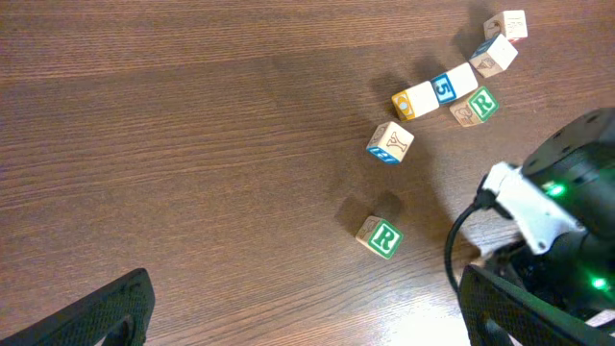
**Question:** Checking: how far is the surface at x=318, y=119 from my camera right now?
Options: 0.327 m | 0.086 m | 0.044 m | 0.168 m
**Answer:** 0.327 m

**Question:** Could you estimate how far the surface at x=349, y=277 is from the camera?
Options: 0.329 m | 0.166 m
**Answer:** 0.329 m

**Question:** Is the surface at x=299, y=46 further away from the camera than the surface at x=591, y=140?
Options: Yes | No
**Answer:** Yes

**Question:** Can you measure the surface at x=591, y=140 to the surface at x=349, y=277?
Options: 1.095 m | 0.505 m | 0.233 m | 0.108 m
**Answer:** 0.233 m

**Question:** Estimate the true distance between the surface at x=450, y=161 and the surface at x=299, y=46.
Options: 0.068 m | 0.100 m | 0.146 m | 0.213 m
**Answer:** 0.213 m

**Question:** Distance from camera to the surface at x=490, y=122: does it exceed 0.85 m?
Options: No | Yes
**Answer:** No

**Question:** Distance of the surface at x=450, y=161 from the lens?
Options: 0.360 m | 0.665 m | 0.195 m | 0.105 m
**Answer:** 0.360 m

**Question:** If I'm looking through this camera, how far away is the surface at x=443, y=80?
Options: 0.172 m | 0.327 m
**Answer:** 0.327 m

